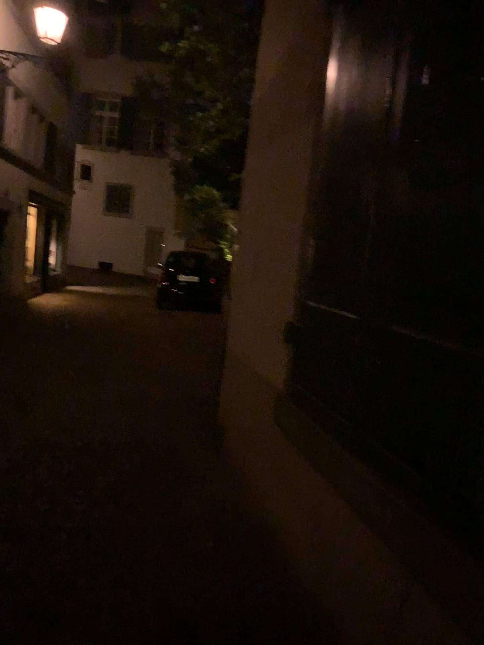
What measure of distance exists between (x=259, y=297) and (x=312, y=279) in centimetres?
71

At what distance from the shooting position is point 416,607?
1455 millimetres

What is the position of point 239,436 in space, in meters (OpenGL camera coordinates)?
(-0.01, -0.73, -3.25)

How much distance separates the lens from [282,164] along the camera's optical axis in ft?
9.76

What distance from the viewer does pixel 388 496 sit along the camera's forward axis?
5.31 feet

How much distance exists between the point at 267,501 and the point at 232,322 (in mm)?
1150

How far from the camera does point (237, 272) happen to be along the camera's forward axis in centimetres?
343

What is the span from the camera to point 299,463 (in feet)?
7.65

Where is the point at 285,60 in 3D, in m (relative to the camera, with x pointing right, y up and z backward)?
(0.24, 1.40, -2.94)

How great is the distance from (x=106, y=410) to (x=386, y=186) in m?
3.78

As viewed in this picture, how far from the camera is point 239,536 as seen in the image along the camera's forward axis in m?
2.92

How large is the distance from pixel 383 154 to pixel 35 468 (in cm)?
298

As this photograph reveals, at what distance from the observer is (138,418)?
4824 mm

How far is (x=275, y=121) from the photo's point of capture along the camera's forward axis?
307 centimetres

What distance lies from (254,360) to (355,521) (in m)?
1.33

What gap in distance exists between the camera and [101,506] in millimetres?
3145

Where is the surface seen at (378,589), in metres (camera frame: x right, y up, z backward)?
(0.42, -0.84, -1.64)
